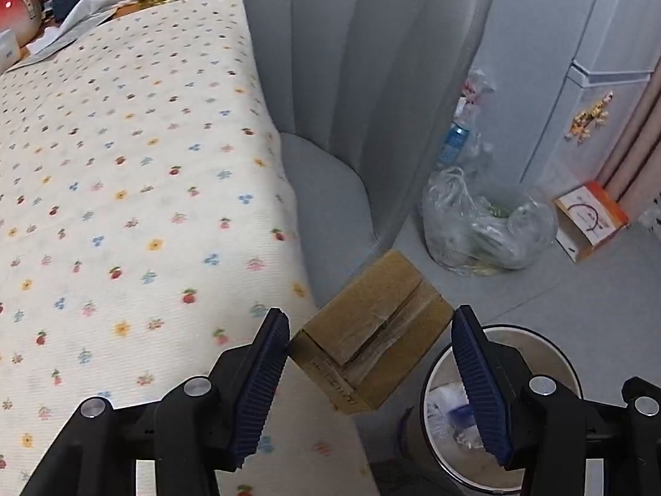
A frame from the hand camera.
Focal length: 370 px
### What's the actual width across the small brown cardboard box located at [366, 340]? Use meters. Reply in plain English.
The width of the small brown cardboard box located at [366, 340] is 0.031 metres.

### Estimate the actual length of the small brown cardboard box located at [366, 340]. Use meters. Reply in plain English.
At its longest, the small brown cardboard box located at [366, 340] measures roughly 0.048 metres.

